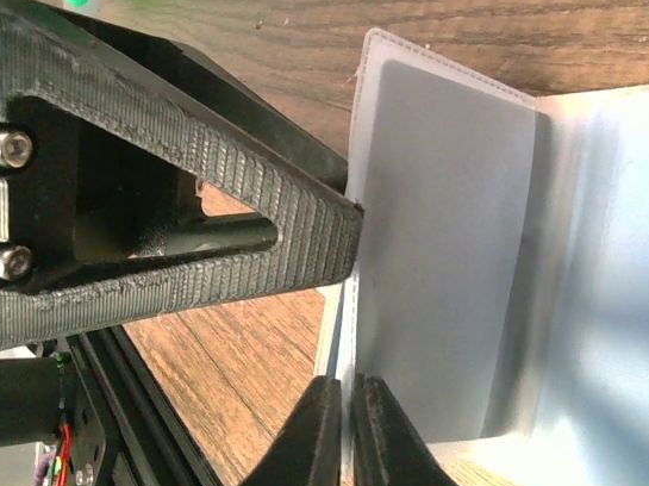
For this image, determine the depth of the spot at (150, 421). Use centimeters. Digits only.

29

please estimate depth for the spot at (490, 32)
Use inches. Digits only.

6

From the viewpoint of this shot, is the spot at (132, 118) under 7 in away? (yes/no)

Yes.

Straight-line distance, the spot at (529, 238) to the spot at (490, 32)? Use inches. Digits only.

3

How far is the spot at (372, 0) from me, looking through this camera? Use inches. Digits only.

7

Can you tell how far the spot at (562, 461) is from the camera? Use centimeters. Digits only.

11

